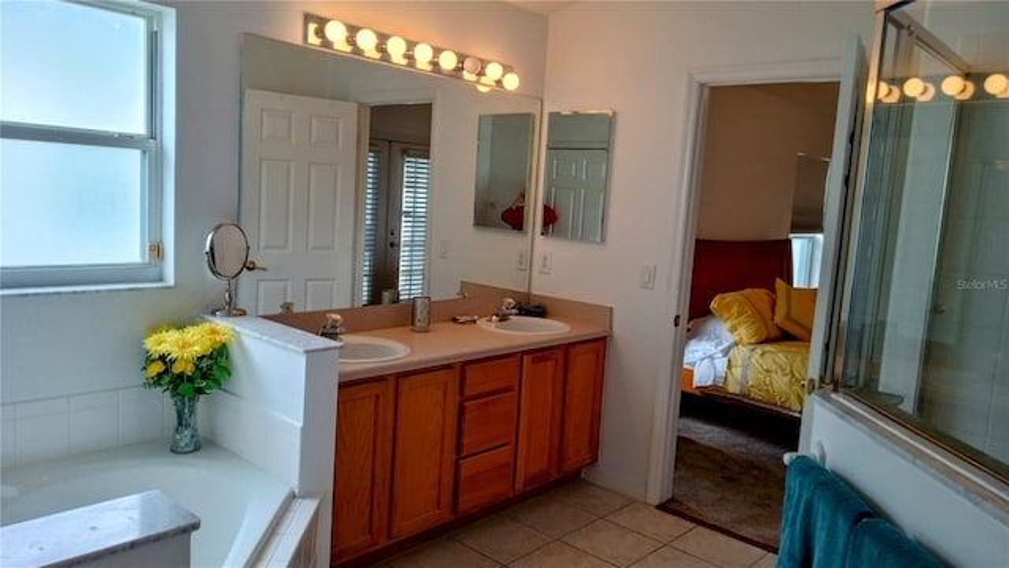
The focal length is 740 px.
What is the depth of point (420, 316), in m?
3.29
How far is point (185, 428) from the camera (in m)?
2.41
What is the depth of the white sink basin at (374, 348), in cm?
293.2
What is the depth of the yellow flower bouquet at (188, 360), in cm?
234.0
